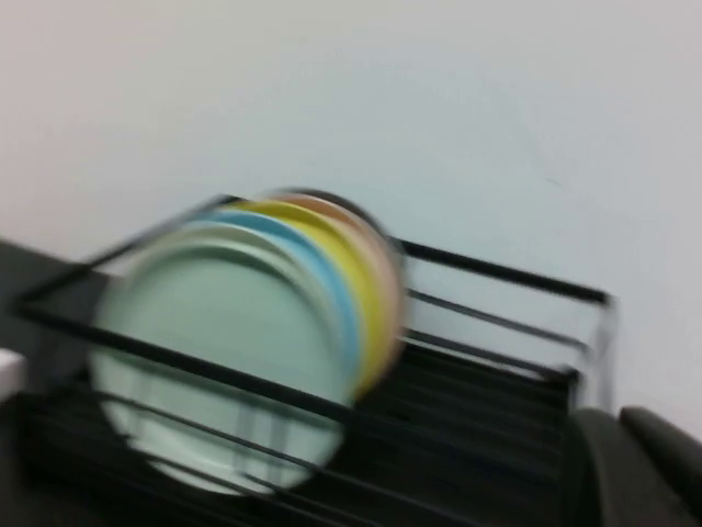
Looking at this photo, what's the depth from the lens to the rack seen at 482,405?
635 mm.

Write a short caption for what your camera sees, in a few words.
Colorful plates in a dish rack

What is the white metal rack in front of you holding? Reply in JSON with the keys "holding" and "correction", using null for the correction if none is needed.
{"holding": "round plates", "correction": "the rack is black, not white"}

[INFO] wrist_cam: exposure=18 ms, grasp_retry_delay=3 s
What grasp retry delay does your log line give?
3 s

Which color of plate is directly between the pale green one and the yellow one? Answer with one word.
Blue

